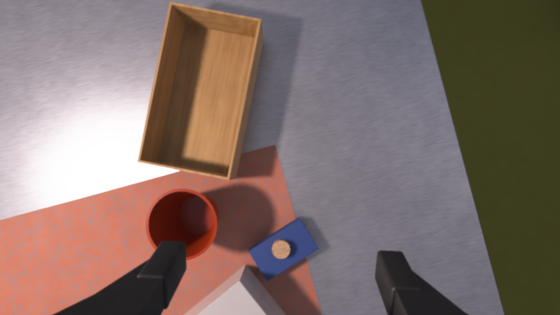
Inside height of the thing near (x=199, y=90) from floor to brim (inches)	2.4 inches
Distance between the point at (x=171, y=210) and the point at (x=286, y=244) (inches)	5.6 inches
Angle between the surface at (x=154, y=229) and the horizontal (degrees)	82°
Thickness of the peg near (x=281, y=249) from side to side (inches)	0.8 inches
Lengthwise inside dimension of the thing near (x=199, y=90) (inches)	6.9 inches
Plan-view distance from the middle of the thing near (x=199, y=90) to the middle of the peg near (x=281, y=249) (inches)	8.0 inches
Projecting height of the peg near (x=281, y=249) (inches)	0.4 inches
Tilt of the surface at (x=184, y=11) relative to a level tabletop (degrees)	90°
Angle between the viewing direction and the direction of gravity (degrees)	2°
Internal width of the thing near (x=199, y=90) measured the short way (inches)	3.9 inches
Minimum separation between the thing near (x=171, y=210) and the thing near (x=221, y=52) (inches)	0.7 inches
